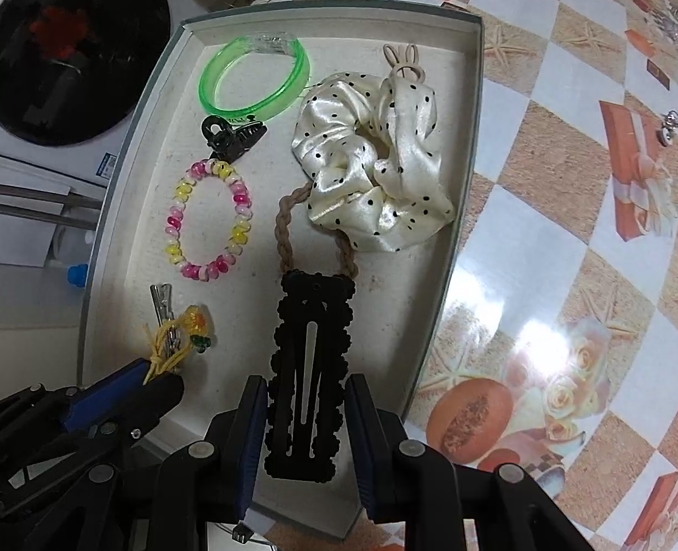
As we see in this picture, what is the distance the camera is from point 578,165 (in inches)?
5.99

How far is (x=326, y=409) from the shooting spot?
117 millimetres

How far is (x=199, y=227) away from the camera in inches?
7.71

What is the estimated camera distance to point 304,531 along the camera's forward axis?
137 millimetres

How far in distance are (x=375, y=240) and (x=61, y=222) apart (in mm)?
674

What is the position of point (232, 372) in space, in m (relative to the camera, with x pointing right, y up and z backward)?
(-0.062, -0.056, -0.184)

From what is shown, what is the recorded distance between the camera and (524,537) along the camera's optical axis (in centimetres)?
4.7

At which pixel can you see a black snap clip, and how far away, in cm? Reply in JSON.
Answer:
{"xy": [308, 366], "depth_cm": 11.9}

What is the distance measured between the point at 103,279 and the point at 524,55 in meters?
0.326

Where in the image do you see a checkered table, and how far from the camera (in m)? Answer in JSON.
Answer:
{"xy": [587, 257], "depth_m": 0.148}

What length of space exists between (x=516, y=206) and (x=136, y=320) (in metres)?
0.252

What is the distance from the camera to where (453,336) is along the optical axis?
0.164 metres

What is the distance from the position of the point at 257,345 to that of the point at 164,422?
94 mm

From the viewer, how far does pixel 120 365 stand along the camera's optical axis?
210 millimetres

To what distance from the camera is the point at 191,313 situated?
172 millimetres

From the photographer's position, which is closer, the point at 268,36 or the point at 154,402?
the point at 154,402

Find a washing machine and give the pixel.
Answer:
(39,38)

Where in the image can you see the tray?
(466,92)

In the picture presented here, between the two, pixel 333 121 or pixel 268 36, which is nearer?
pixel 333 121

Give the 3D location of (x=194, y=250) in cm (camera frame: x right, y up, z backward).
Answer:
(-8.9, 1.7, -19.6)
